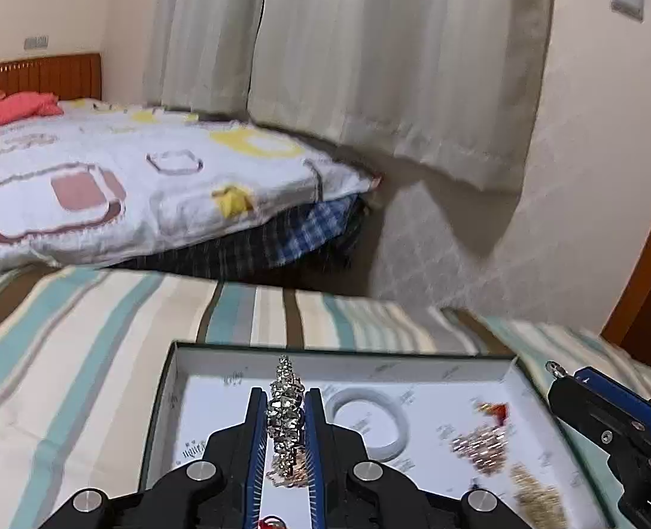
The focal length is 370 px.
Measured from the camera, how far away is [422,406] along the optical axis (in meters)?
0.299

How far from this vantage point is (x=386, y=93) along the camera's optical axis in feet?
2.776

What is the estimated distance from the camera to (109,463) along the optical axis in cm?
18.4

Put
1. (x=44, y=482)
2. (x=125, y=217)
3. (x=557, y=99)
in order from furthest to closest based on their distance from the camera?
(x=557, y=99), (x=125, y=217), (x=44, y=482)

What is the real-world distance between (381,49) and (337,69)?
130 millimetres

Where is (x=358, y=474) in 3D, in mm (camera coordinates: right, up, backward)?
(8, -44, -70)

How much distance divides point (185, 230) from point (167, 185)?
4.28 inches

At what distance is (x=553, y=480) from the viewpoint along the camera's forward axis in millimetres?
238

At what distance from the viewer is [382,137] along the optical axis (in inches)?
35.25

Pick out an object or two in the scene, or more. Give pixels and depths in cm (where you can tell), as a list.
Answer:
- shallow box tray (346, 352): 29.8 cm
- white bangle (371, 420)
- sparkly silver chain (286, 423)

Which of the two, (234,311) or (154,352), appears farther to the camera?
(234,311)

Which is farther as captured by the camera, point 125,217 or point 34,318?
point 125,217

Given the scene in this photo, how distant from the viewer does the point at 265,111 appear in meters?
1.099

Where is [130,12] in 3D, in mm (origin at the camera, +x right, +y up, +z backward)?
(-1112, 1609, -1635)

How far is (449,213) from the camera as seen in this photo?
91.6cm

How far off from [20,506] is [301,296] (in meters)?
0.373

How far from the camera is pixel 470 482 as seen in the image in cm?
23.2

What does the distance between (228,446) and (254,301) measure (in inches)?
13.29
